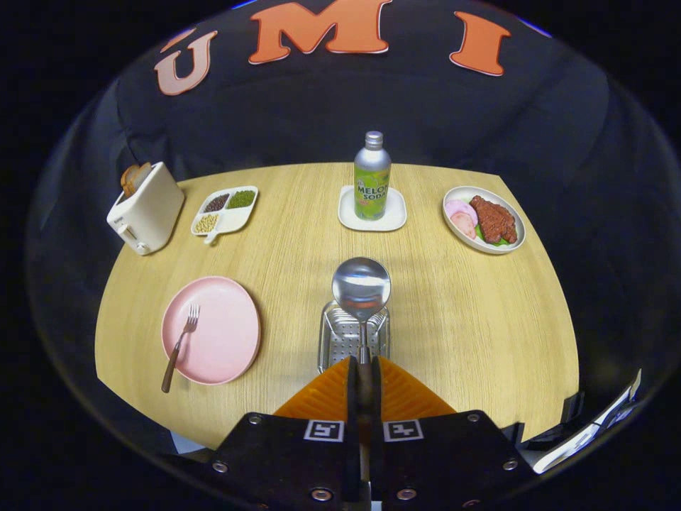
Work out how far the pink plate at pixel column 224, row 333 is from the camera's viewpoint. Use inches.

Around 12.8 inches.

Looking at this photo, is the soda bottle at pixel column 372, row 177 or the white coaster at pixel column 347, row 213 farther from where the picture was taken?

The white coaster, by depth.

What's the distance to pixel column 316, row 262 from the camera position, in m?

Somewhere near 0.403 meters.

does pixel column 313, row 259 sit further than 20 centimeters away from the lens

yes

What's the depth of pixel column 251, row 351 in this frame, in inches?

About 11.7 inches from the camera.

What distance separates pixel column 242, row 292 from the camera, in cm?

35.2 centimeters from the camera.

